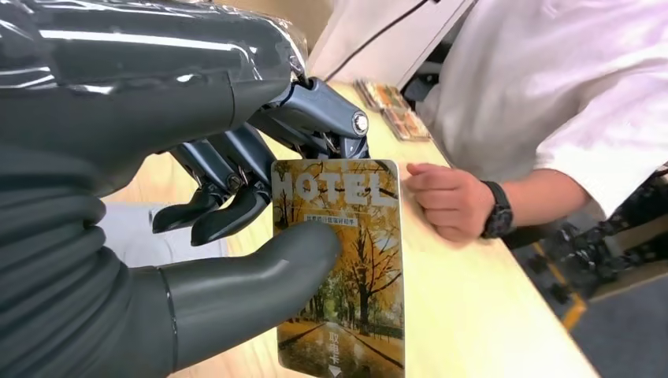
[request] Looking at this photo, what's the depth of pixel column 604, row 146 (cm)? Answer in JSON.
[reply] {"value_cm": 48.1}
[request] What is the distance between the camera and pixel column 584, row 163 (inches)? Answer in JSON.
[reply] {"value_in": 19.3}
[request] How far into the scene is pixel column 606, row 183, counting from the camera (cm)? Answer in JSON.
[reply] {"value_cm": 48.7}
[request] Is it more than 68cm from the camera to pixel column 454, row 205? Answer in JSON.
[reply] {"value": false}
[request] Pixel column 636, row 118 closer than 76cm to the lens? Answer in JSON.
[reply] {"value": true}
